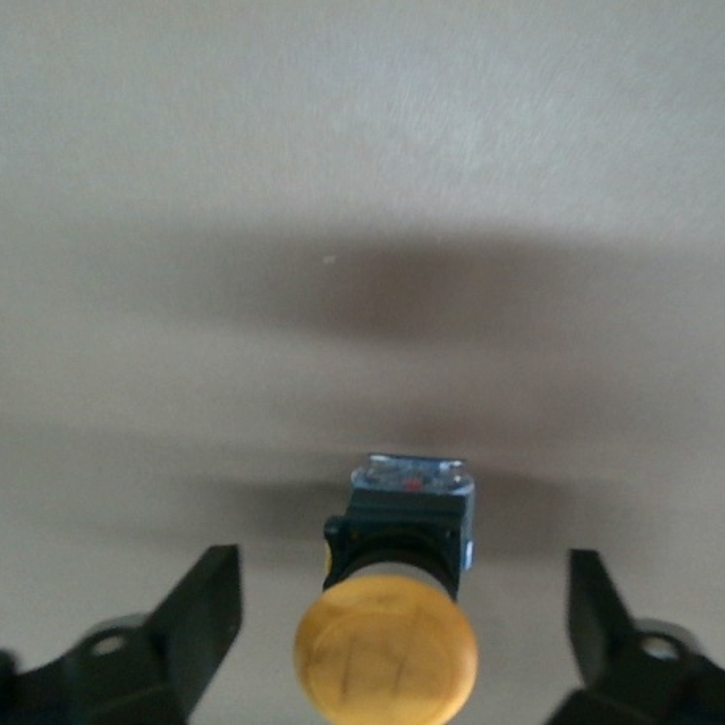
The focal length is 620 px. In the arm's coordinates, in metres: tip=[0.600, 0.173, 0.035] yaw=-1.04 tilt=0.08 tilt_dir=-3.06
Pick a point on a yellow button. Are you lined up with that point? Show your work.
Yellow button: pixel (385, 645)
Going straight down, the gripper lands at: (410, 570)
Error right in the image ≈ -0.001 m
Error up in the image ≈ 0.009 m (measured in the arm's xy plane; from this camera angle, the point appears below the landing spot)
Image right, in the arm's axes = (cos(yaw), sin(yaw)) = (cos(-1.04), sin(-1.04)) = (0.506, -0.862)
Image up, in the arm's axes = (-sin(yaw), cos(yaw)) = (0.862, 0.506)
Move = error right × image right + error up × image up = -0.001 × (0.506, -0.862) + 0.009 × (0.862, 0.506) = (0.007, 0.005) m
Goal = tip + move = (0.600, 0.173) + (0.007, 0.005) = (0.607, 0.178) m
Distance to move = √(0.007² + 0.005²) = 0.009 m
Lined up (within 0.02 m)? 0.009 < 0.02, so yes
